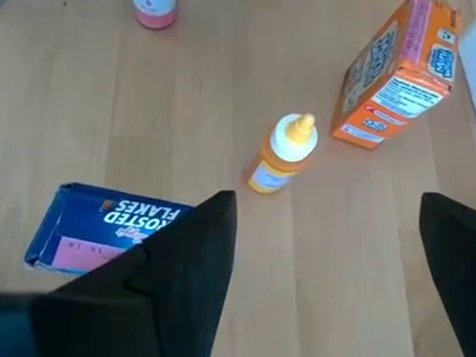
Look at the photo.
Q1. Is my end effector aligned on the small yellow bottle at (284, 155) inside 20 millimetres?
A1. No

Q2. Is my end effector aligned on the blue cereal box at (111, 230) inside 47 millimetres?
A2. No

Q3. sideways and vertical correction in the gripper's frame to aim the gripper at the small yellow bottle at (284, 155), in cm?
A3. left: 1.6, down: 4.3

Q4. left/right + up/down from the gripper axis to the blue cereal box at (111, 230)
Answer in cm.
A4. left: 9.1, down: 4.7

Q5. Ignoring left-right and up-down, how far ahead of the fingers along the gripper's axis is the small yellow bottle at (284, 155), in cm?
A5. 13.9

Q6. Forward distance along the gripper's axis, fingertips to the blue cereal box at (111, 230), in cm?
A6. 6.2

